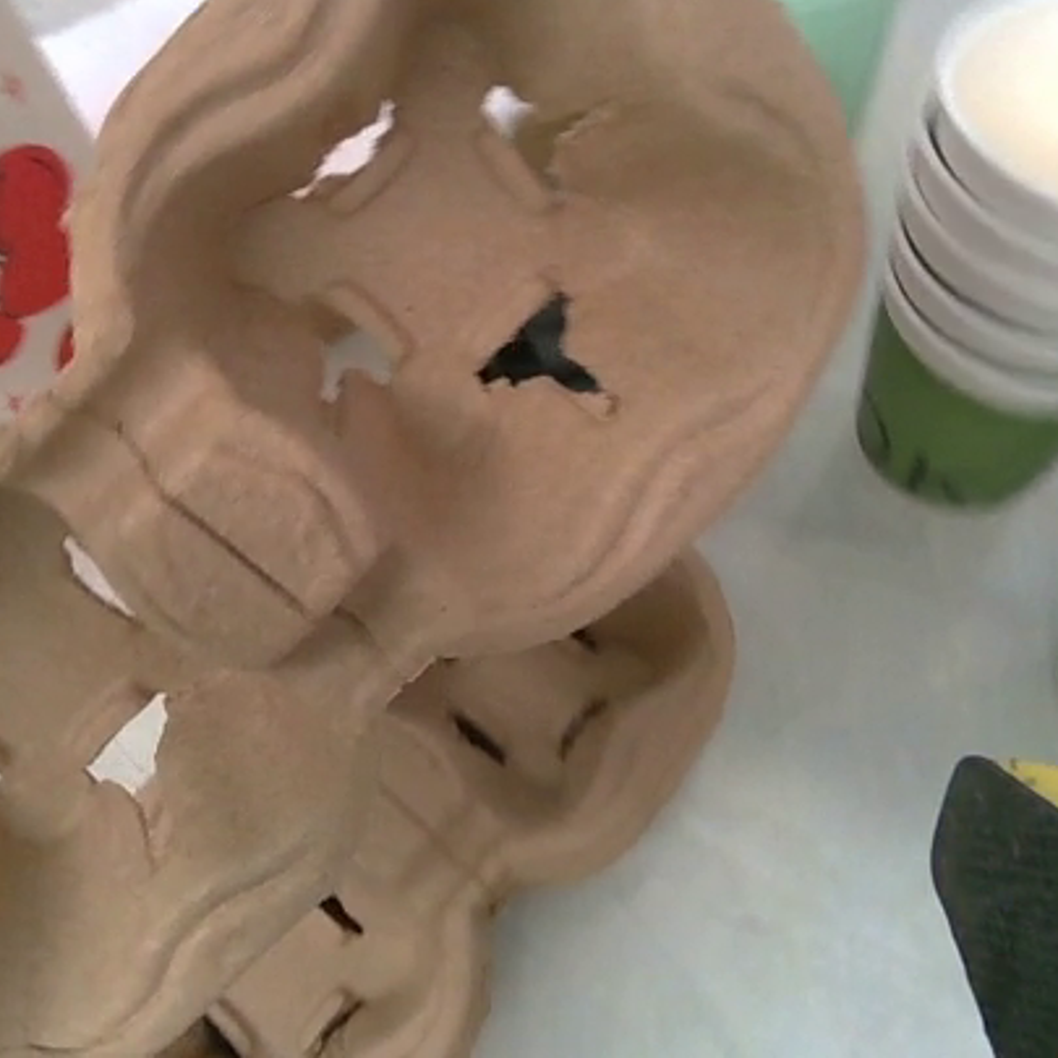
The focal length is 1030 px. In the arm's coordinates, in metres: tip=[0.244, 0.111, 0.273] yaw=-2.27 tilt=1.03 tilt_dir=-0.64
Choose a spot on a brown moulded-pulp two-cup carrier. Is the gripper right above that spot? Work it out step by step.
Brown moulded-pulp two-cup carrier: pixel (424, 620)
Going straight down, the gripper lands at: (519, 1006)
Offset right in the image: about -0.007 m
Offset up in the image: about 0.041 m
Image right, in the arm's axes = (cos(yaw), sin(yaw)) = (cos(-2.27), sin(-2.27)) = (-0.644, -0.765)
Image up, in the arm's axes = (-sin(yaw), cos(yaw)) = (0.765, -0.644)
Move = offset right * image right + offset up * image up = -0.007 * (-0.644, -0.765) + 0.041 * (0.765, -0.644) = (0.036, -0.021) m
Goal = tip + move = (0.244, 0.111) + (0.036, -0.021) = (0.280, 0.090) m
Distance to move = sqrt(0.036^2 + (-0.021)^2) = 0.042 m
Lined up (within 0.02 m)? 0.042 >= 0.02, so no
